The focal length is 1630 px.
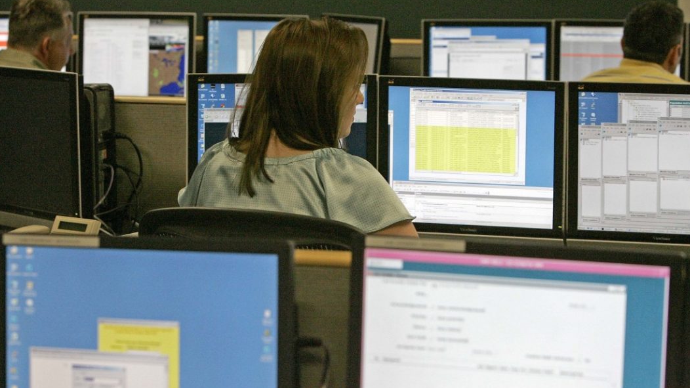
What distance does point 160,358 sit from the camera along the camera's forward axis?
1803mm

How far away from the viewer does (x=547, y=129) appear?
3926 millimetres

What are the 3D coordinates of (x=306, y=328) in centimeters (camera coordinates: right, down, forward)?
(-5, 16, 200)

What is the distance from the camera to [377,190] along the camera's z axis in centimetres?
309

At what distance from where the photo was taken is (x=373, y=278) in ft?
5.82

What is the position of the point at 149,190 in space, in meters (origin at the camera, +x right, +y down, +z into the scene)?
(-0.62, -0.01, 5.18)

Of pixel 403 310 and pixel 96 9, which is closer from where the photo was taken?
pixel 403 310

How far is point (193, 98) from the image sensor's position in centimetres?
443

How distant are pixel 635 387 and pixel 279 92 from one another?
1.67 meters

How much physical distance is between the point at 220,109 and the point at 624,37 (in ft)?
6.03

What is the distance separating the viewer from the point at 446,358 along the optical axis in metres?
1.76

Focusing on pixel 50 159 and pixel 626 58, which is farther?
pixel 626 58

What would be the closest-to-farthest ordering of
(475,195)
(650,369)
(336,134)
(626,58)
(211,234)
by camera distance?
1. (650,369)
2. (211,234)
3. (336,134)
4. (475,195)
5. (626,58)

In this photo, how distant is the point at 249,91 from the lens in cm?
337

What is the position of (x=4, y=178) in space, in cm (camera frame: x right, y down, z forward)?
(-93, -4, 446)

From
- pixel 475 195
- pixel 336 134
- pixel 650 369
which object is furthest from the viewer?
pixel 475 195

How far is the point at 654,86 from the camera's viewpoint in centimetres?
381

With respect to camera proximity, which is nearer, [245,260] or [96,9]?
[245,260]

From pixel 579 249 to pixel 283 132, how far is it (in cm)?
159

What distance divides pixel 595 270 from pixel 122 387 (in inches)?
21.4

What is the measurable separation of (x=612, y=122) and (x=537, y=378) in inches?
85.5

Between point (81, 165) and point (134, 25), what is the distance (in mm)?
3574

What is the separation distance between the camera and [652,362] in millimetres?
1688
